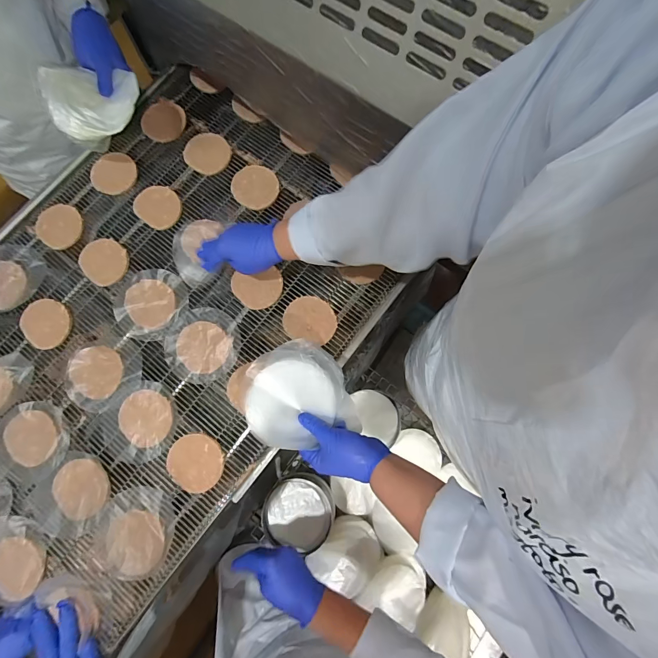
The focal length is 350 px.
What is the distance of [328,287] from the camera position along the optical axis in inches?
22.96

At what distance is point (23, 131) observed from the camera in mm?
651

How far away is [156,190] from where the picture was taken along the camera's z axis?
63.4 cm

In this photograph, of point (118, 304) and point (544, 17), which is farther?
point (118, 304)

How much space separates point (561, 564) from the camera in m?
0.196

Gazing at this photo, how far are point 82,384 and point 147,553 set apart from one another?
279 mm

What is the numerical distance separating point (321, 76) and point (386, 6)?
0.339 feet

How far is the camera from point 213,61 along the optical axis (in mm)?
564

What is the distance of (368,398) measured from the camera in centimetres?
77.4

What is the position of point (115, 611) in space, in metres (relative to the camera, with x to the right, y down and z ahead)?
(-0.306, 0.404, 0.503)

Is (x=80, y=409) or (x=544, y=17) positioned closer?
(x=544, y=17)

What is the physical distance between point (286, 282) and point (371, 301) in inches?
5.71

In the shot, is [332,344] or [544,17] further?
[332,344]

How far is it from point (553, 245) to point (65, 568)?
0.721 meters

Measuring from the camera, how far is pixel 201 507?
0.539 m

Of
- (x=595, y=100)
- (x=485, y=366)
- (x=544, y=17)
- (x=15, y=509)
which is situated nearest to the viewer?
(x=595, y=100)

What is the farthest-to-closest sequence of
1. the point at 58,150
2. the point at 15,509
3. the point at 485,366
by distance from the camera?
the point at 58,150
the point at 15,509
the point at 485,366

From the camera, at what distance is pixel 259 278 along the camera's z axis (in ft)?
1.918

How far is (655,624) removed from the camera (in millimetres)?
161

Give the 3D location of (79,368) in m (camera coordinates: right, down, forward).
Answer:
(-0.406, 0.064, 0.569)

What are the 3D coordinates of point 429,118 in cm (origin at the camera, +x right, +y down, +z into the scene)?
(9.4, -19.8, 33.0)

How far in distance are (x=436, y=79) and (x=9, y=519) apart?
2.700 ft

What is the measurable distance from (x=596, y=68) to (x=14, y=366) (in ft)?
2.582
